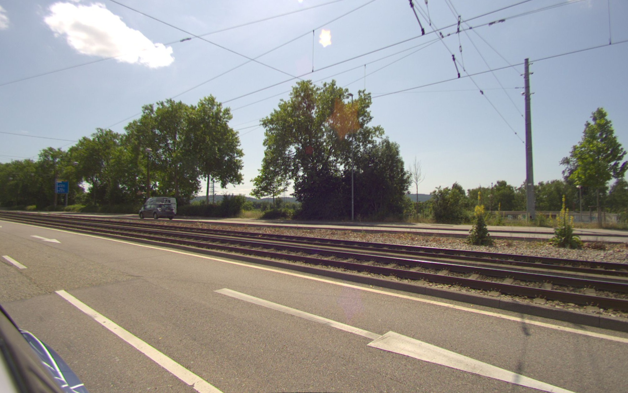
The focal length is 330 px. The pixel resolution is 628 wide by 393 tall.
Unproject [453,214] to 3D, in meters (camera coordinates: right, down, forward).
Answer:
(11.87, 1.52, 26.83)

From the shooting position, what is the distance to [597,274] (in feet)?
24.1

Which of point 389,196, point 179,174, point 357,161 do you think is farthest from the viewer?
point 179,174

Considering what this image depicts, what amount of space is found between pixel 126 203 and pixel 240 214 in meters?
35.4

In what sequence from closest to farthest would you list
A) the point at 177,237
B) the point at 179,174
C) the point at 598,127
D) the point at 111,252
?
1. the point at 111,252
2. the point at 177,237
3. the point at 598,127
4. the point at 179,174

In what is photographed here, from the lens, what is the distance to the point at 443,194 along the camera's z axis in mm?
27289

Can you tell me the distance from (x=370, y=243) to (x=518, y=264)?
6109 mm

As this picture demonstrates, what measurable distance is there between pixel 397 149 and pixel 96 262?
25.3 m

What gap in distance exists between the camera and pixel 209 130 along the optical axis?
44.4 m

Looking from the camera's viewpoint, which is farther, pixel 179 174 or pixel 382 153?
pixel 179 174

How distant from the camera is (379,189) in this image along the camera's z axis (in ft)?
99.8

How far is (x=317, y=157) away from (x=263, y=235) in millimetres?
16326

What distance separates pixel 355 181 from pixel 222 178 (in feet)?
73.1

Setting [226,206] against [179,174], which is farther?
[179,174]

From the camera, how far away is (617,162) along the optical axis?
71.8 ft

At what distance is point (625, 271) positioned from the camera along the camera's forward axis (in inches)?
315

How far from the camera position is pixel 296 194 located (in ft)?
115

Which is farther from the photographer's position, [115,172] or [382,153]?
[115,172]

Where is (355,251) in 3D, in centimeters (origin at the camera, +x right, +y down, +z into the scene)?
(149, 177, 1056)

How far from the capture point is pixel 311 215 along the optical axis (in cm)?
3390

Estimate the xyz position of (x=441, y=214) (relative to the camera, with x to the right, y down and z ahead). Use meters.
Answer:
(11.01, 1.51, 27.11)

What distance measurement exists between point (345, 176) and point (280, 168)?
6.91m

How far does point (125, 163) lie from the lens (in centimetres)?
5859
